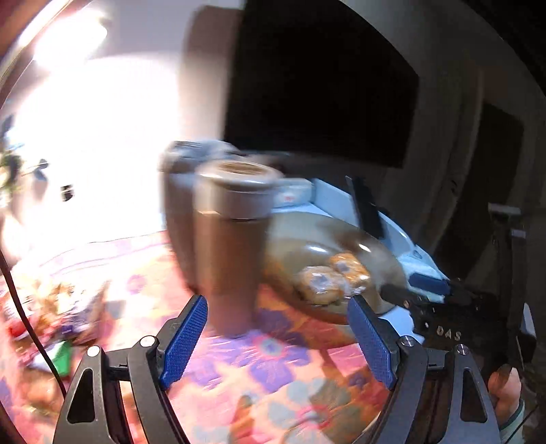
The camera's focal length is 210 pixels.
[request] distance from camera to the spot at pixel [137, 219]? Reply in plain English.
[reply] The camera depth at the spot at pixel [137, 219] is 453 mm.
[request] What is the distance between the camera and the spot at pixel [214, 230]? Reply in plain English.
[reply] From the lens, the spot at pixel [214, 230] is about 164 mm away.
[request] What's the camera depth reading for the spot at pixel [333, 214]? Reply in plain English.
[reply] Along the camera's viewing axis, the spot at pixel [333, 214] is 609 mm out.
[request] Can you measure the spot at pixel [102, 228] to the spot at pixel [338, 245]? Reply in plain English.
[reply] Between the spot at pixel [102, 228] and the spot at pixel [338, 245], the distance is 566 mm.
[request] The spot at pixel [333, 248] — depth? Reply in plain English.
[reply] The camera sees the spot at pixel [333, 248] at a depth of 444 mm.
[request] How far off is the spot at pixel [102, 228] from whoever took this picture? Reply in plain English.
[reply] The distance from the camera to the spot at pixel [102, 228] is 390 mm.
